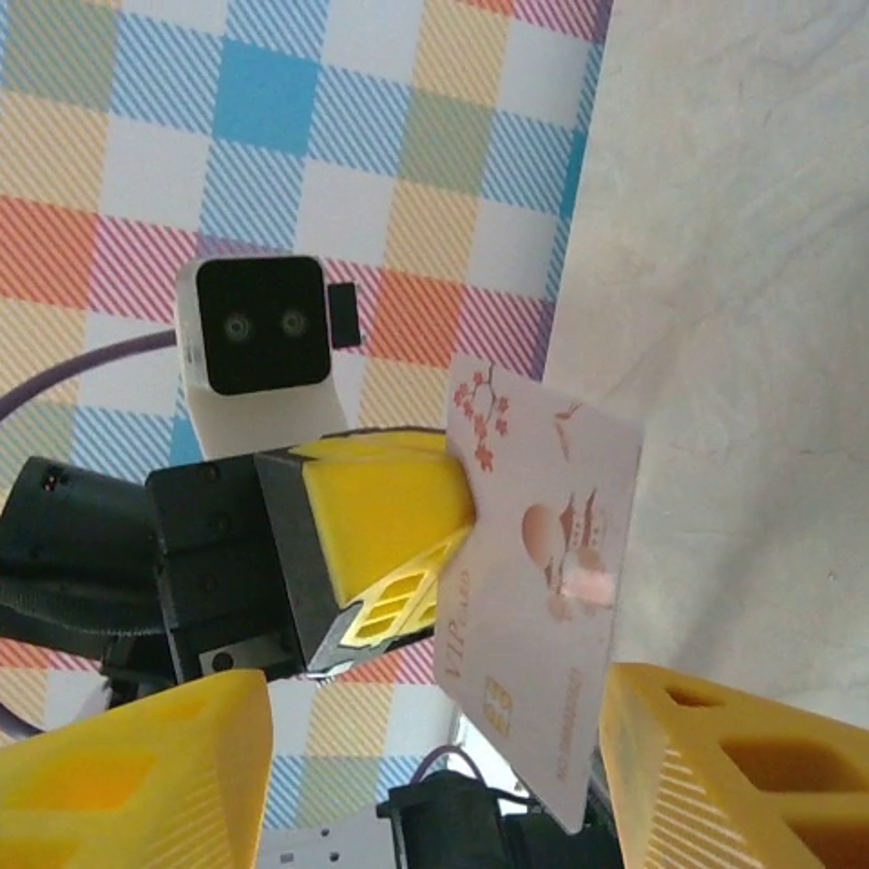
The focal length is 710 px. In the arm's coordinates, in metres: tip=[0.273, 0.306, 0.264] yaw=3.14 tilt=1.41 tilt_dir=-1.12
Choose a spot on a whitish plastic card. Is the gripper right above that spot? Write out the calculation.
Whitish plastic card: pixel (529, 587)
Going straight down, the gripper lands: right of the image
Offset right in the image ≈ -0.025 m
Offset up in the image ≈ 0.032 m
Image right, in the arm's axes = (cos(yaw), sin(yaw)) = (cos(3.14), sin(3.14)) = (-1.000, 0.002)
Image up, in the arm's axes = (-sin(yaw), cos(yaw)) = (-0.002, -1.000)
Move = offset right * image right + offset up * image up = -0.025 * (-1.000, 0.002) + 0.032 * (-0.002, -1.000) = (0.025, -0.032) m
Goal = tip + move = (0.273, 0.306) + (0.025, -0.032) = (0.298, 0.274) m
Length of the move = sqrt(0.025^2 + (-0.032)^2) = 0.041 m
Lined up (within 0.02 m)? 0.041 >= 0.02, so no
